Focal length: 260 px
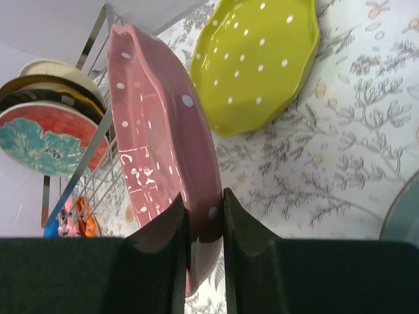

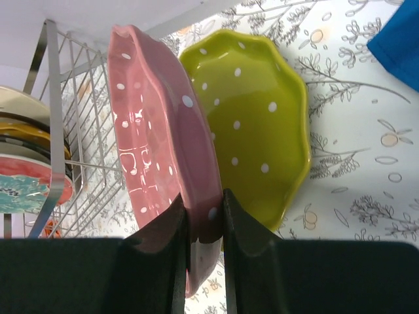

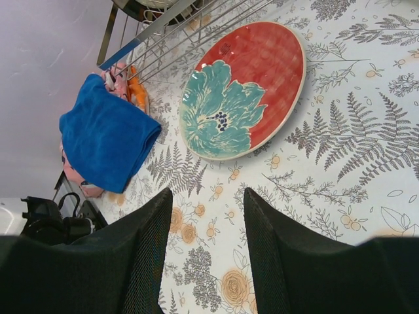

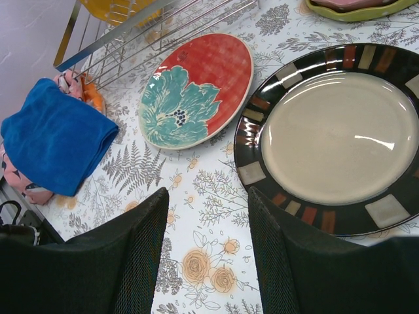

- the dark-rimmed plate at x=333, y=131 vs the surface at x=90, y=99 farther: the surface at x=90, y=99
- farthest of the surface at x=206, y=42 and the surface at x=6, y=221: the surface at x=6, y=221
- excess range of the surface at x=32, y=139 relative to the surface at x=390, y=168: 28.4 centimeters
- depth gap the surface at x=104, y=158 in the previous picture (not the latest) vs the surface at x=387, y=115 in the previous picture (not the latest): 25.3 centimeters
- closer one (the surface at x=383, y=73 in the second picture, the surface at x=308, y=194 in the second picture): the surface at x=383, y=73 in the second picture
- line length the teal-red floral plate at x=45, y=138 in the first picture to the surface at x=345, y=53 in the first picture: 57.1 centimeters
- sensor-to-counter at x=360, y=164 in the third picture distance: 25.9 centimeters
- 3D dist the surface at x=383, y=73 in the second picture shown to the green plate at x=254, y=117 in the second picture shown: 9.2 centimeters
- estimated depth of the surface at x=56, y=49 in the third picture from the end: 37.3 centimeters
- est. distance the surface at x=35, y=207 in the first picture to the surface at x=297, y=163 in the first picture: 80.4 centimeters
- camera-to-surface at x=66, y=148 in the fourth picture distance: 49.1 centimeters
